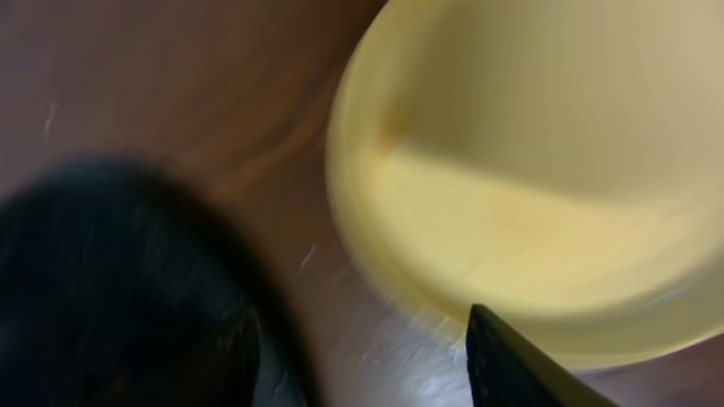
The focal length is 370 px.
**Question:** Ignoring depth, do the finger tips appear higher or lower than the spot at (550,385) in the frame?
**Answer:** higher

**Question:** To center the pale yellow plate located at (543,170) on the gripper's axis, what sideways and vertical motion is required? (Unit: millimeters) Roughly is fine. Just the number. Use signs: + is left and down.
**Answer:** -85, -15

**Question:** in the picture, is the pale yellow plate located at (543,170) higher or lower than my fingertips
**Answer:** higher

